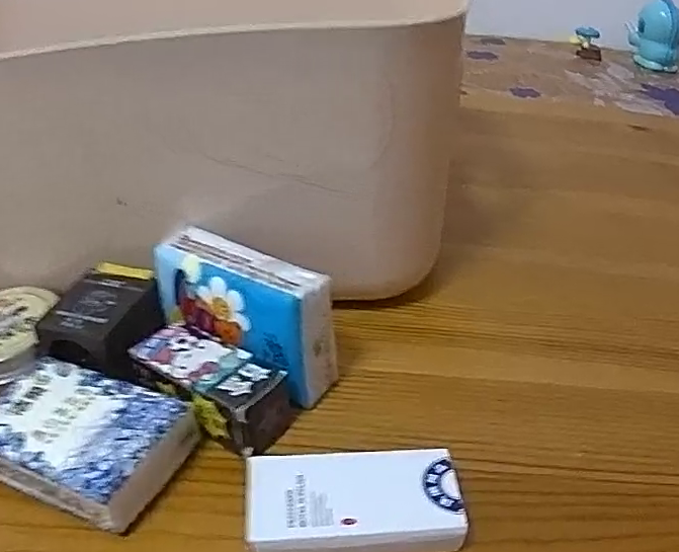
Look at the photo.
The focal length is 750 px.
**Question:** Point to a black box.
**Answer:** [98, 313]

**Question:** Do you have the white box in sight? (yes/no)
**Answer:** yes

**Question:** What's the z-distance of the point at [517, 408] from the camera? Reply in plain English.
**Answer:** The depth is 25.6 cm.

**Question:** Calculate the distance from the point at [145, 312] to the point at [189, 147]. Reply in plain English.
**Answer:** Looks like 6.1 cm.

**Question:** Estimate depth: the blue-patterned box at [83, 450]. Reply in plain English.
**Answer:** The blue-patterned box at [83, 450] sits about 21.0 cm away.

